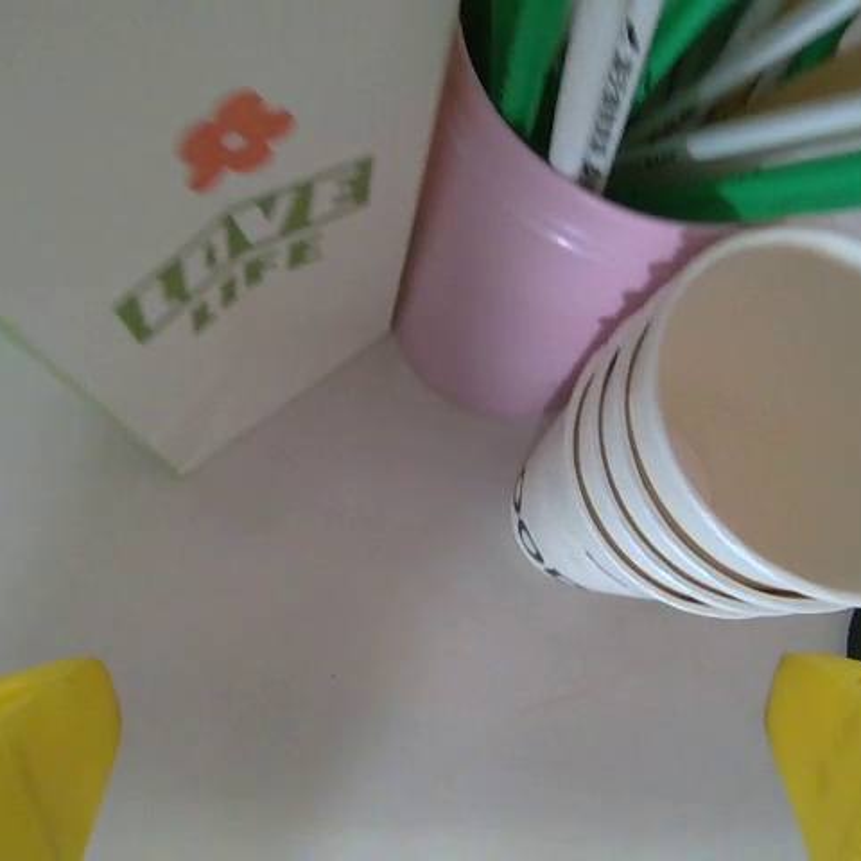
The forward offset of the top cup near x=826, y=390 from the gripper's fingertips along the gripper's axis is 9.2 cm.
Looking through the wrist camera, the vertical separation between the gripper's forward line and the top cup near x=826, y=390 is 0.6 cm up.
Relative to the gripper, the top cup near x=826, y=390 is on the right.
